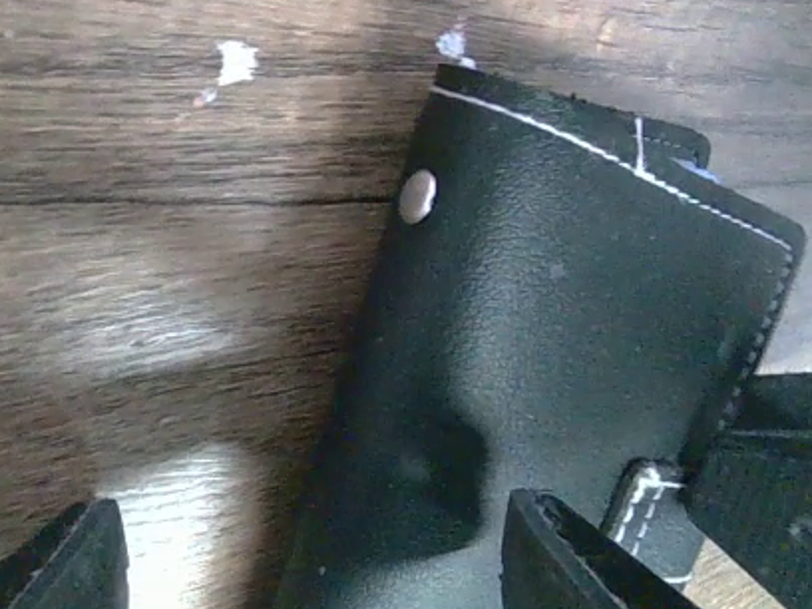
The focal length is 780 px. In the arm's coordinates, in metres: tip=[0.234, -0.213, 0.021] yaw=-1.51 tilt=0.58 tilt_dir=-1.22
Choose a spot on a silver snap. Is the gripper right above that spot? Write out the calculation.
Silver snap: pixel (418, 188)
Where the gripper would land: (255, 484)
Gap right in the image ≈ 0.018 m
Gap up in the image ≈ 0.041 m
Image right, in the arm's axes = (cos(yaw), sin(yaw)) = (cos(-1.51), sin(-1.51)) = (0.061, -0.998)
Image up, in the arm's axes = (-sin(yaw), cos(yaw)) = (0.998, 0.061)
Move = gap right · image right + gap up · image up = 0.018 · (0.061, -0.998) + 0.041 · (0.998, 0.061) = (0.042, -0.015) m
New position = tip + move = (0.234, -0.213) + (0.042, -0.015) = (0.276, -0.228) m
Distance to move = √(0.042² + (-0.015)²) = 0.045 m
Lined up (within 0.02 m)? 0.045 ≥ 0.02, so no
